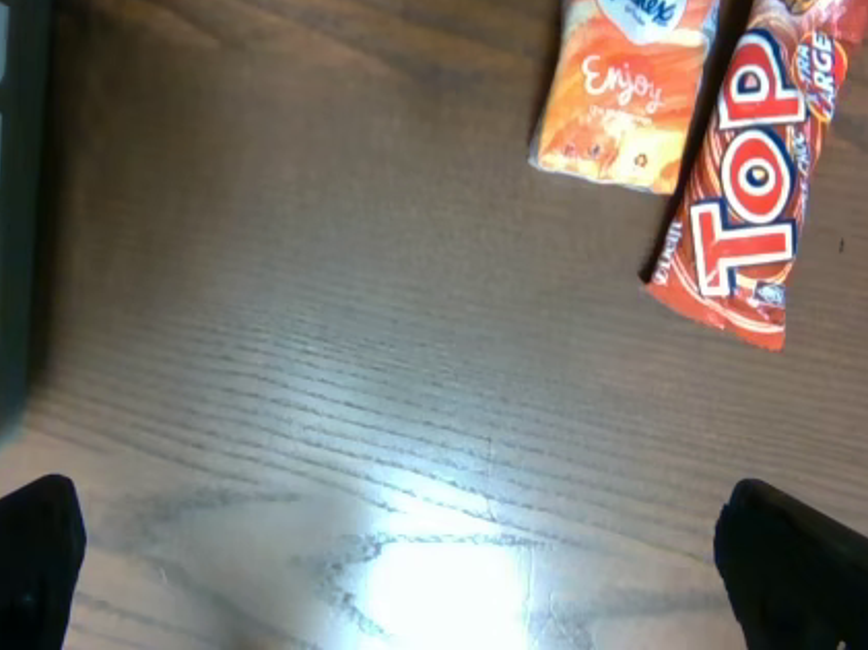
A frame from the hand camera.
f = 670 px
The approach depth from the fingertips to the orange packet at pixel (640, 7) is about 170 mm.
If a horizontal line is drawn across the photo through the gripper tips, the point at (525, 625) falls below it.
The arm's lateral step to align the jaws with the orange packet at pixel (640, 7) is 82 mm right.
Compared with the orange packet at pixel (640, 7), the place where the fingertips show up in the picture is lower.
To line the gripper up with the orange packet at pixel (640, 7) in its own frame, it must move 56 mm up.
